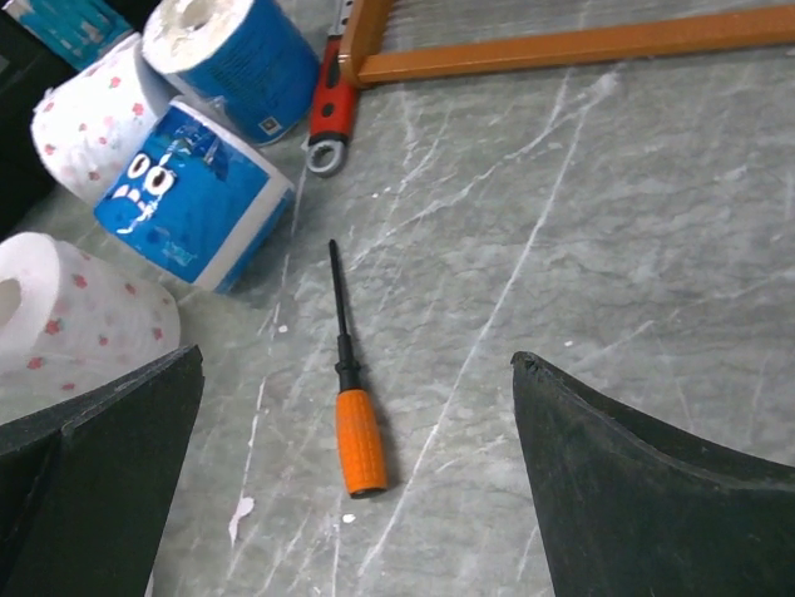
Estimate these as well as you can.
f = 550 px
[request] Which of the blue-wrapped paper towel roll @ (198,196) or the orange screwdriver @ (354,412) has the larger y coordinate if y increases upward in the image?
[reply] The blue-wrapped paper towel roll.
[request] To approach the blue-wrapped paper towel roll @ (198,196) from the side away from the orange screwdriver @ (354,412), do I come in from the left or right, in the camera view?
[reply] Left.
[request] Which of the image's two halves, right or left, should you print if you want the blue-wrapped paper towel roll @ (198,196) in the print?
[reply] Left.
